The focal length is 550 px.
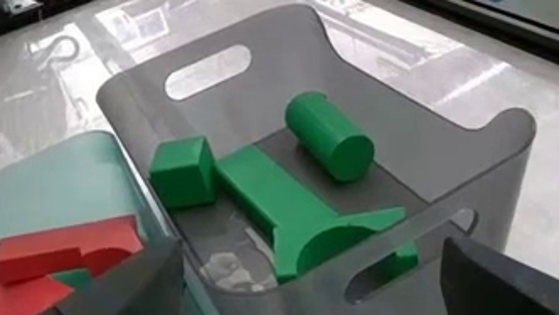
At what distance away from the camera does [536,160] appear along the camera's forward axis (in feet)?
0.996

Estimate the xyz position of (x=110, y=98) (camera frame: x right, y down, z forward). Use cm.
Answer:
(-9.4, -3.3, 30.4)

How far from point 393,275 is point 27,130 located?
0.346 metres

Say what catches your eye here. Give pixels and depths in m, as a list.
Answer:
- grey tray (492,174): 0.189 m

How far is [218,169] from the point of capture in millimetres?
316

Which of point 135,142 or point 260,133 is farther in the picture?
point 260,133

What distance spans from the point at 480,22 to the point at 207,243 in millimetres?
282

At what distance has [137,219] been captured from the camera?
12.26 inches

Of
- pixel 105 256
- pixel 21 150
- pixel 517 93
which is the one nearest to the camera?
pixel 105 256

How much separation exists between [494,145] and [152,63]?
0.187m

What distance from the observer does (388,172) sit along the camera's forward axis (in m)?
0.307

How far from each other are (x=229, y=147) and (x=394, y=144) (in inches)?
4.45

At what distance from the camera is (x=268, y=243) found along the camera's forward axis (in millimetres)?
290

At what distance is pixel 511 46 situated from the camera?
40.1cm

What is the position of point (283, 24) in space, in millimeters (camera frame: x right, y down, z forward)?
(2, -80, 332)

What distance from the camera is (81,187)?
0.297 m

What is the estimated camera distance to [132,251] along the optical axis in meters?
0.262

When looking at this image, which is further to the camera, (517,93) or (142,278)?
(517,93)
